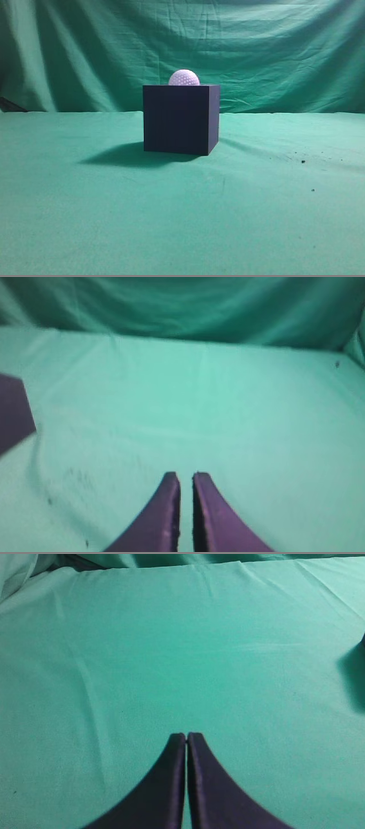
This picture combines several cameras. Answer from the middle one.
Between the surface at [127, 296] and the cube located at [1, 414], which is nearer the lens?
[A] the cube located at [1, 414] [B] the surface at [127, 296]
[A] the cube located at [1, 414]
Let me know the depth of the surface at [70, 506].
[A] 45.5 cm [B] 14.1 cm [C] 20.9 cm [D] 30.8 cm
[D] 30.8 cm
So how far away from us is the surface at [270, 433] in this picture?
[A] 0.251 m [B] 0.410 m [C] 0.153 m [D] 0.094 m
[B] 0.410 m
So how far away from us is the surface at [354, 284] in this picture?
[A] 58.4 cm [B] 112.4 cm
[A] 58.4 cm
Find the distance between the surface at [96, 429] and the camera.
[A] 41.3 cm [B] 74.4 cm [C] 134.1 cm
[A] 41.3 cm
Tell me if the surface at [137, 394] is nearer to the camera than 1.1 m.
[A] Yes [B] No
[A] Yes
